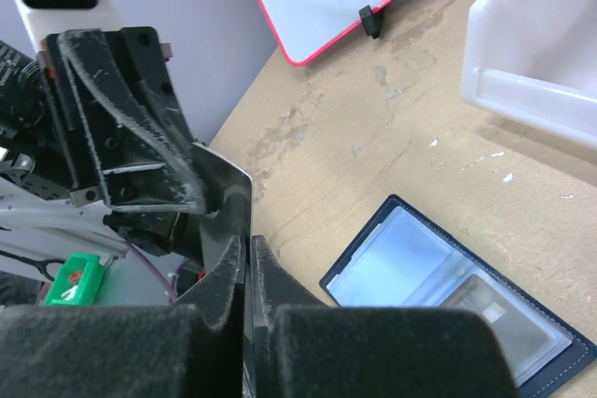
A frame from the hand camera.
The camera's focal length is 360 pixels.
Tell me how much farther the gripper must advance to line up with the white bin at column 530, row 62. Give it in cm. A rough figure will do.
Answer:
~16 cm
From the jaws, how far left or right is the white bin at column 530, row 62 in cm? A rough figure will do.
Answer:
20 cm to the right
